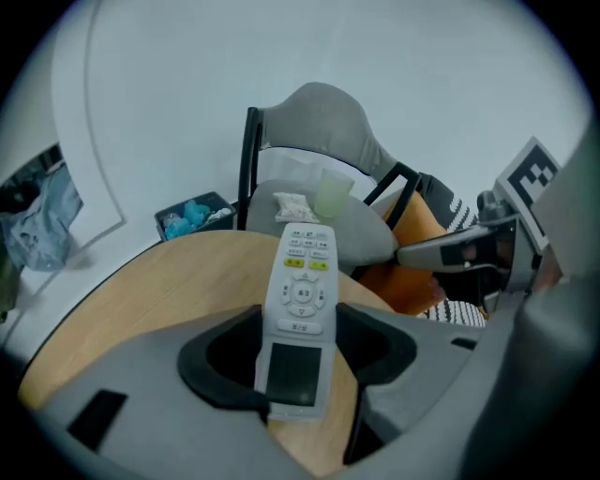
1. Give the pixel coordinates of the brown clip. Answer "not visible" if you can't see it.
not visible
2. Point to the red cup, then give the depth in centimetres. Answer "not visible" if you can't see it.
not visible
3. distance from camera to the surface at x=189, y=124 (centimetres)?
34.6 cm.
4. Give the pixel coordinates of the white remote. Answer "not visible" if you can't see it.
x=303, y=290
